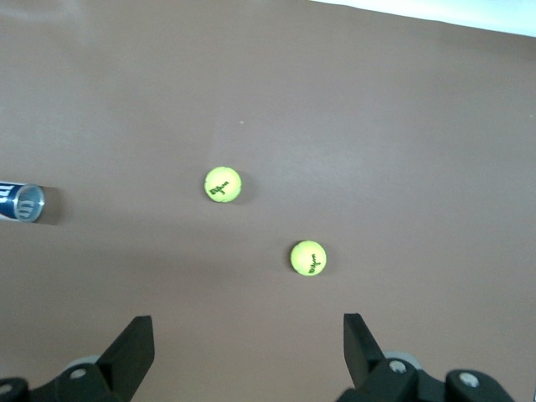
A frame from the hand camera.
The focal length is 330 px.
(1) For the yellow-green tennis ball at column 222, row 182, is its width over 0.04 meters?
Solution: yes
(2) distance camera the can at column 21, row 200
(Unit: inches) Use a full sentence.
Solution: Looking through the camera, the can at column 21, row 200 is about 21.1 inches away.
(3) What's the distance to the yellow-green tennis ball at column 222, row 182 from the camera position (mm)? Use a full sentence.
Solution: From the viewpoint of this photo, the yellow-green tennis ball at column 222, row 182 is 604 millimeters away.
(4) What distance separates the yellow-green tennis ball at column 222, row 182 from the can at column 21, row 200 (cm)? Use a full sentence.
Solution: The segment joining the yellow-green tennis ball at column 222, row 182 and the can at column 21, row 200 has a length of 33.5 centimeters.
